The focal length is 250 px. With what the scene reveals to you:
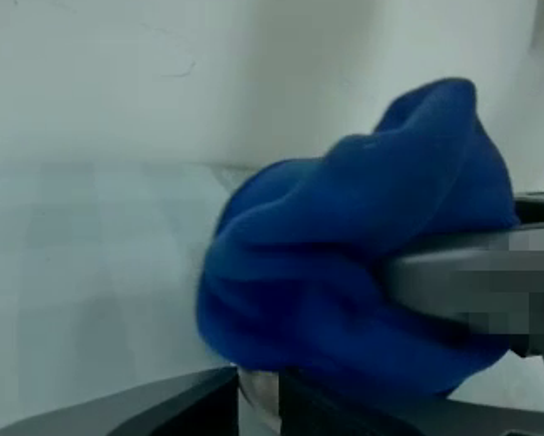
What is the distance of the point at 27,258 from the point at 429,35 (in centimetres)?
69.4

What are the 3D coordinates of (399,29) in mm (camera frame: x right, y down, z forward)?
(226, -337, 372)

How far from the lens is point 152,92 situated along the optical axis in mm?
262

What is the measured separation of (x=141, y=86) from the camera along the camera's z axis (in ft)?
0.820

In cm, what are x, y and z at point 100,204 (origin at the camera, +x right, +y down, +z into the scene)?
(-16.3, -1.6, 21.3)

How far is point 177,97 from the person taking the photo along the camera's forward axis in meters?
0.281

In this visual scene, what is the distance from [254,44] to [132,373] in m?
0.357

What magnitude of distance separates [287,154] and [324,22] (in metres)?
0.210

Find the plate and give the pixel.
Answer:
(259, 391)

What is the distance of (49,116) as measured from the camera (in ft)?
0.682

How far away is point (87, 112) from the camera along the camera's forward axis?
0.761 ft

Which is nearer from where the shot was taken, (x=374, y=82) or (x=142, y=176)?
(x=142, y=176)

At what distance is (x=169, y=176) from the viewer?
0.296 meters

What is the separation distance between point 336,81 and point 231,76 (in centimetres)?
18.1

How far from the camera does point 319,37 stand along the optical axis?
1.056 feet

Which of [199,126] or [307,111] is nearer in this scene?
[199,126]

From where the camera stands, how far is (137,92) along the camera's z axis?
0.252 m

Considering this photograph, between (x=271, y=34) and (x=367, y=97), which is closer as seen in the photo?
(x=271, y=34)
